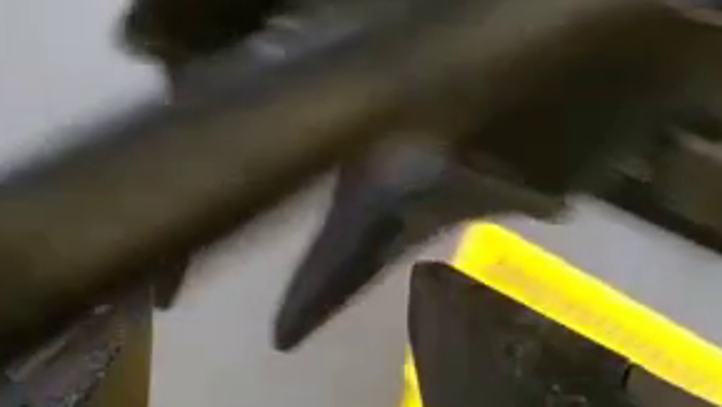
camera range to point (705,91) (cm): 11.9
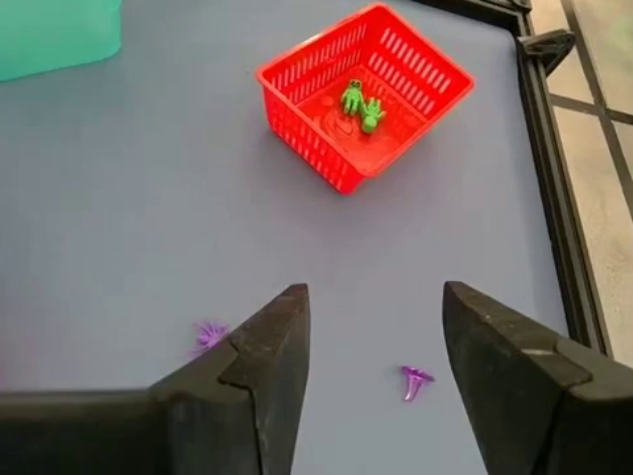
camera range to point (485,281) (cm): 34.0
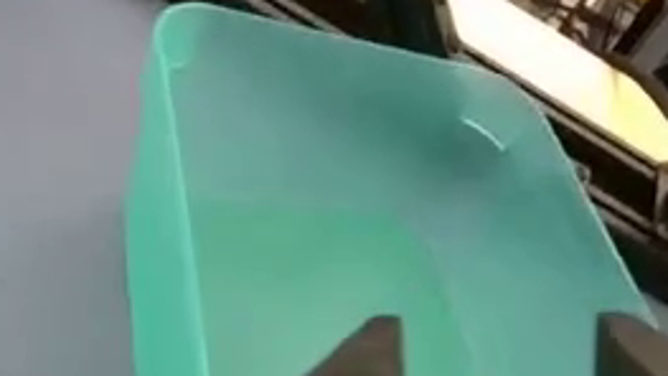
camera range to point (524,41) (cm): 44.9
